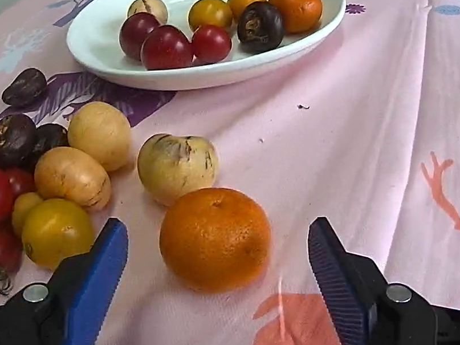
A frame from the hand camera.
left or right: which way does the white plate @ <92, 40> go to reach the orange @ <215, 234>?

Right

In screen terms, is the orange @ <215, 234> up or down from the white plate @ <92, 40>?

Down

Is the orange @ <215, 234> over 100 mm across?

No

Camera-relative depth: does the orange @ <215, 234> move closer or farther to get to the white plate @ <92, 40>?

Farther

